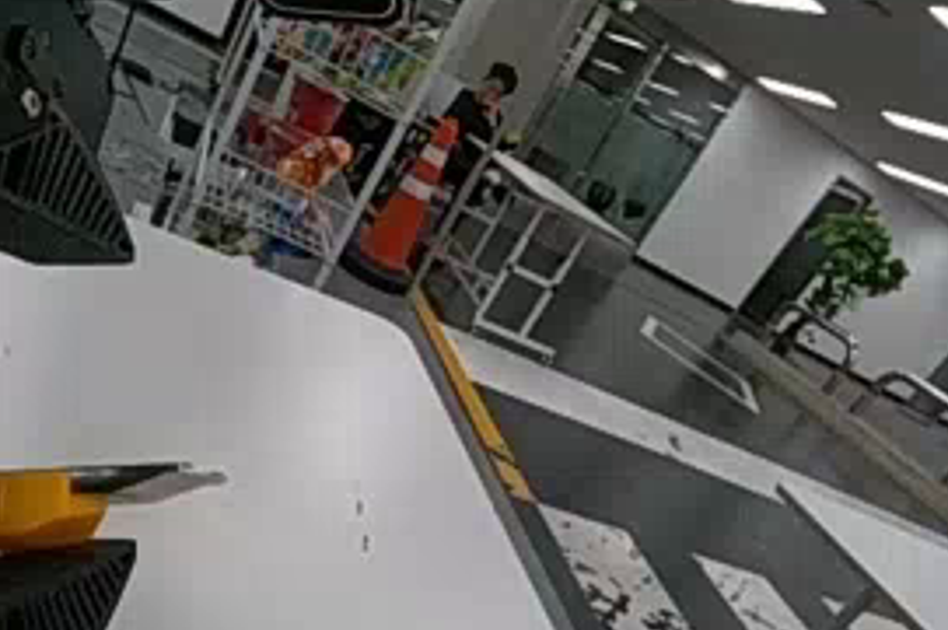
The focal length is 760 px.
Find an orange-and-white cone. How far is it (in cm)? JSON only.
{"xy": [376, 264], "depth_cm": 346.7}
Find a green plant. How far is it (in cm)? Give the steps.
Position in the image: (862, 274)
Endpoints: (829, 217), (862, 298)
Span in pixels = √((862 - 829)² + (298 - 217)²) = 87 px
True span ≈ 71.1 cm
Depth = focal length × true span / span in pixels = 760 × 71.1 / 87 = 621.1 cm
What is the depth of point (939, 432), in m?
6.05
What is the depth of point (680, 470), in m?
3.45
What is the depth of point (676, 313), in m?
6.13
